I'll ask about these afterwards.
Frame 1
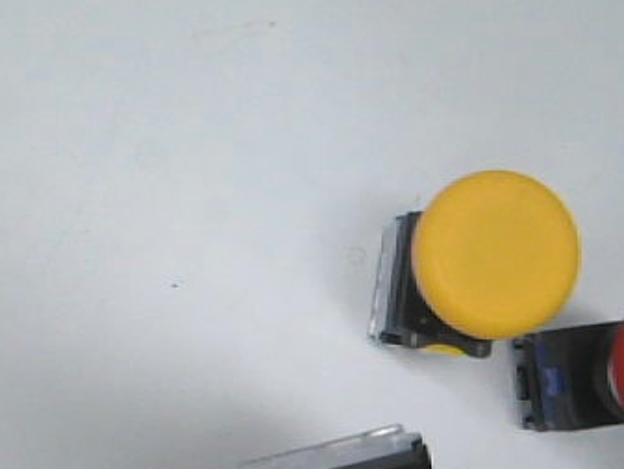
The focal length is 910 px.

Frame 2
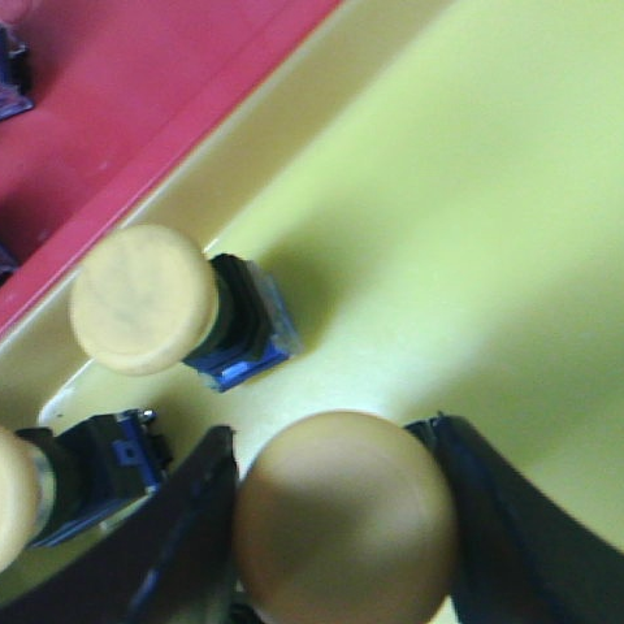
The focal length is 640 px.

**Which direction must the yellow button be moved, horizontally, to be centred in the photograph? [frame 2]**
right

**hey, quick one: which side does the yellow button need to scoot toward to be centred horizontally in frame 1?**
left

